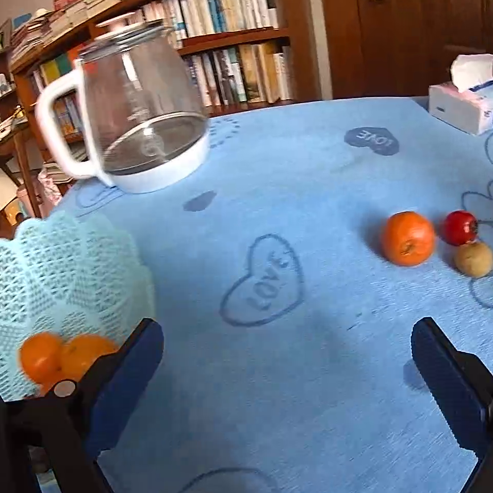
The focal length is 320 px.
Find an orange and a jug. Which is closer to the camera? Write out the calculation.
Orange: pixel (409, 239), depth ≈ 20.0 cm
Jug: pixel (140, 109), depth ≈ 29.7 cm
Comparison: 20.0 < 29.7
Closer to the camera: orange
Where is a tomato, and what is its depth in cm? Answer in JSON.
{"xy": [461, 225], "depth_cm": 21.4}
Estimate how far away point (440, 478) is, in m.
0.110
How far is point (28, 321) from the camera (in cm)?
20.1
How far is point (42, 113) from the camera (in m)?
0.260
